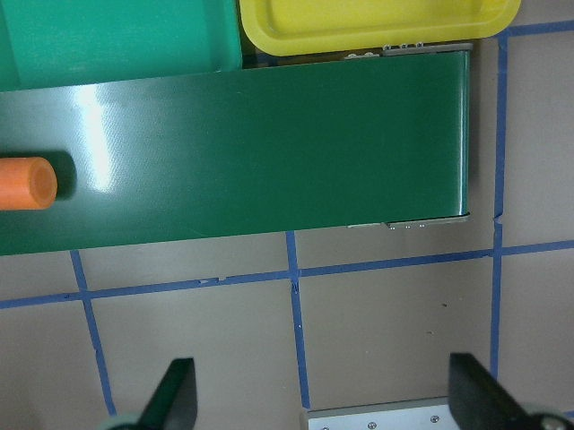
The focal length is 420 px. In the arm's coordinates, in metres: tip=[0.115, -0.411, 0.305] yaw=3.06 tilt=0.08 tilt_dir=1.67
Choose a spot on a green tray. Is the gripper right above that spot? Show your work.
Green tray: pixel (56, 42)
Going straight down, the gripper lands at: (298, 227)
Error right in the image ~ -0.238 m
Error up in the image ~ 0.184 m
Image right, in the arm's axes = (cos(yaw), sin(yaw)) = (cos(3.06), sin(3.06)) = (-0.997, 0.082)
Image up, in the arm's axes = (-sin(yaw), cos(yaw)) = (-0.082, -0.997)
Move = error right * image right + error up * image up = -0.238 * (-0.997, 0.082) + 0.184 * (-0.082, -0.997) = (0.222, -0.203) m
New position = tip + move = (0.115, -0.411) + (0.222, -0.203) = (0.337, -0.614) m
Distance to move = sqrt(0.222**2 + (-0.203)**2) = 0.301 m
Lined up (within 0.02 m)? 0.301 >= 0.02, so no
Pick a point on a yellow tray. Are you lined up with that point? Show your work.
Yellow tray: pixel (283, 27)
Going straight down, the gripper lands at: (298, 227)
Error right in the image ~ -0.010 m
Error up in the image ~ 0.194 m
Image right, in the arm's axes = (cos(yaw), sin(yaw)) = (cos(3.06), sin(3.06)) = (-0.997, 0.082)
Image up, in the arm's axes = (-sin(yaw), cos(yaw)) = (-0.082, -0.997)
Move = error right * image right + error up * image up = -0.010 * (-0.997, 0.082) + 0.194 * (-0.082, -0.997) = (-0.006, -0.194) m
New position = tip + move = (0.115, -0.411) + (-0.006, -0.194) = (0.109, -0.605) m
Distance to move = sqrt((-0.006)**2 + (-0.194)**2) = 0.194 m
Lined up (within 0.02 m)? 0.194 >= 0.02, so no
